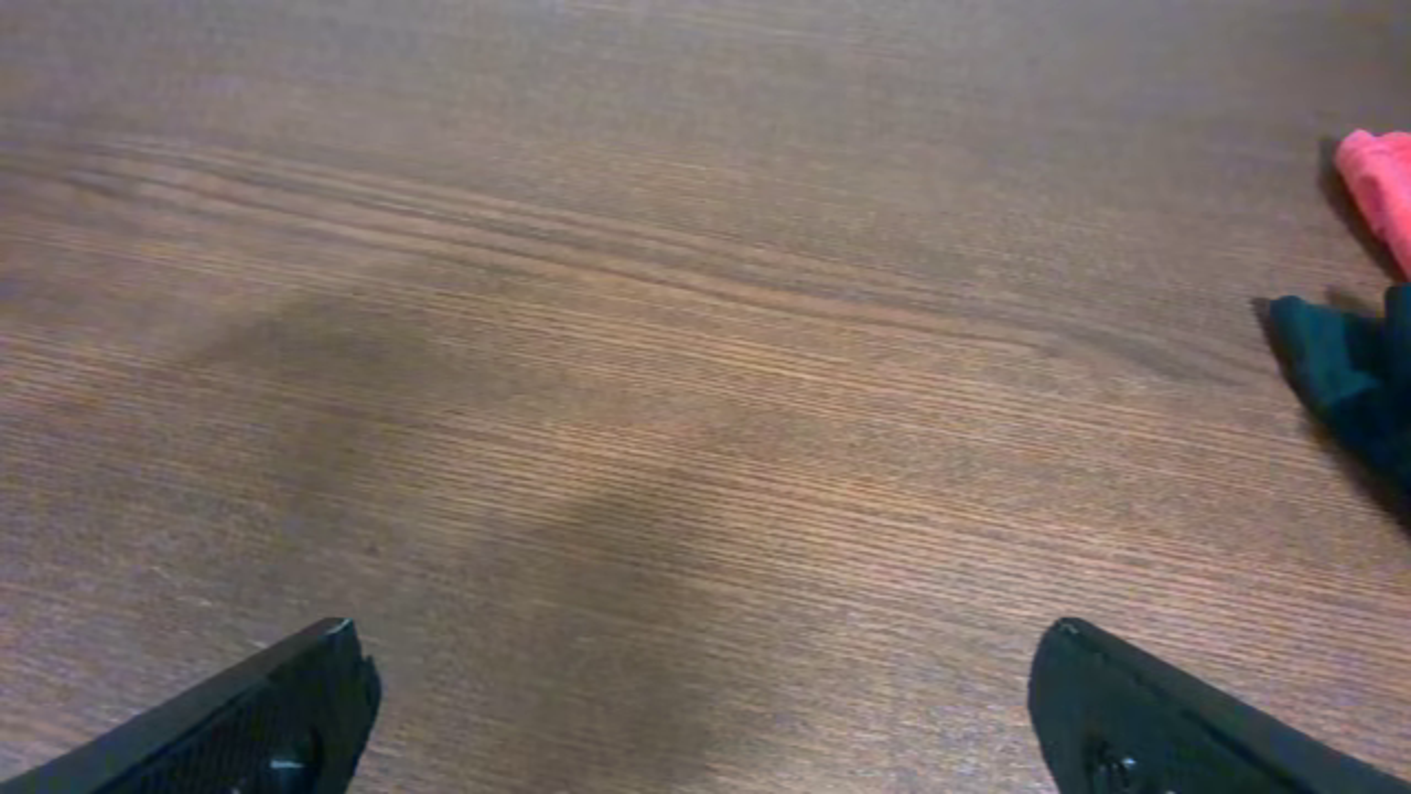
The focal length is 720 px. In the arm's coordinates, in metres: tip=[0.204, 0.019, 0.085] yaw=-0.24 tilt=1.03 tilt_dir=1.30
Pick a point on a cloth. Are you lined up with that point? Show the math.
Cloth: pixel (1374, 155)
Spot straight below the gripper: (678, 759)
Offset right in the picture ≈ 0.281 m
Offset up in the picture ≈ 0.225 m
Picture right, in the arm's axes = (cos(yaw), sin(yaw)) = (cos(-0.24), sin(-0.24)) = (0.971, -0.238)
Picture up, in the arm's axes = (-sin(yaw), cos(yaw)) = (0.238, 0.971)
Move = offset right * picture right + offset up * picture up = 0.281 * (0.971, -0.238) + 0.225 * (0.238, 0.971) = (0.326, 0.152) m
Goal = tip + move = (0.204, 0.019) + (0.326, 0.152) = (0.530, 0.171) m
Distance to move = sqrt(0.326^2 + 0.152^2) = 0.360 m
Lined up (within 0.02 m)? 0.360 >= 0.02, so no
